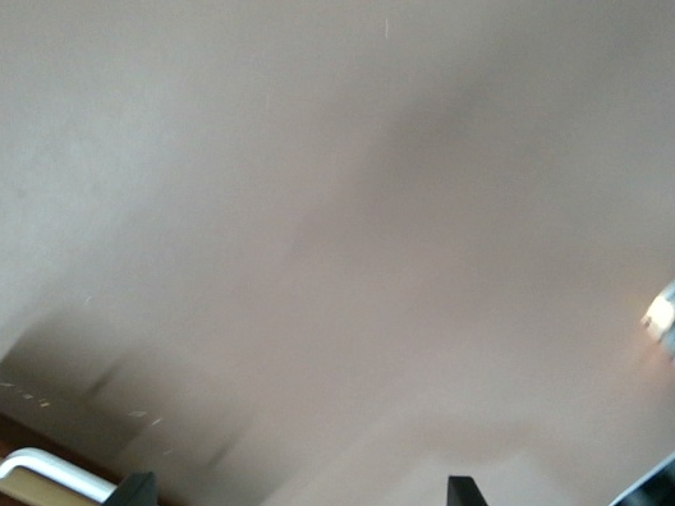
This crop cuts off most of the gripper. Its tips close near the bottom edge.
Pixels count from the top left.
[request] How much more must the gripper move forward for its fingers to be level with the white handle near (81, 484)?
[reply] 25 cm
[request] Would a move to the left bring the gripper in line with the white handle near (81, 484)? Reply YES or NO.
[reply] YES
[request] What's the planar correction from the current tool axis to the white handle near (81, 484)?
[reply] 21 cm left, then 12 cm down
